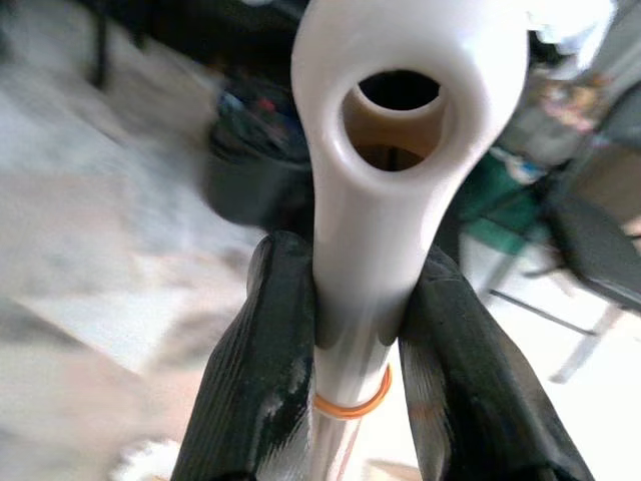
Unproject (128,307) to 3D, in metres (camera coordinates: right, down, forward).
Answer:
(-0.419, 0.145, 0.844)

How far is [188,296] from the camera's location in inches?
35.66

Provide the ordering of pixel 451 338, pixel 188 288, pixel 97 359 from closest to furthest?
pixel 451 338, pixel 97 359, pixel 188 288

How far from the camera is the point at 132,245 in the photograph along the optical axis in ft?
2.983

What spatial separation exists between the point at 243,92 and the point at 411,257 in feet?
3.140

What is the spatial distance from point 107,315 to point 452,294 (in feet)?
2.961

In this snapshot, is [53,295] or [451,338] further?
[53,295]

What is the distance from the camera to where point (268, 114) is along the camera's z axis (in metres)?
0.928

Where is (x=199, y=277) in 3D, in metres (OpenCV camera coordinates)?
(-0.297, 0.090, 0.939)

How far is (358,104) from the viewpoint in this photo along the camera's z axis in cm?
6.3

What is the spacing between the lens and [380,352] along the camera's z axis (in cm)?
8.8

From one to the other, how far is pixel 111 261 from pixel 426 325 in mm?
946

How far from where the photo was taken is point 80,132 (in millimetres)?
993

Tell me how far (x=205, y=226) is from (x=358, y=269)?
99.9 centimetres

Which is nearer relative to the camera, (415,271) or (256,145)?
(415,271)

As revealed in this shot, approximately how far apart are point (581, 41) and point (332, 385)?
44.58 inches

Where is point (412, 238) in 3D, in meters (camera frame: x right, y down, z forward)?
(0.014, 0.000, 0.065)

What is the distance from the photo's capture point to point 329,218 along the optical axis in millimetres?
68

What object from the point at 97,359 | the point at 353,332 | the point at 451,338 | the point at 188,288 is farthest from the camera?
the point at 188,288

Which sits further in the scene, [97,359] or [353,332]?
[97,359]

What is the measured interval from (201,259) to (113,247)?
0.193 metres

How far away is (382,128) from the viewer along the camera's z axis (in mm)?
60

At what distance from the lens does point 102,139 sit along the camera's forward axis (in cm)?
101.3
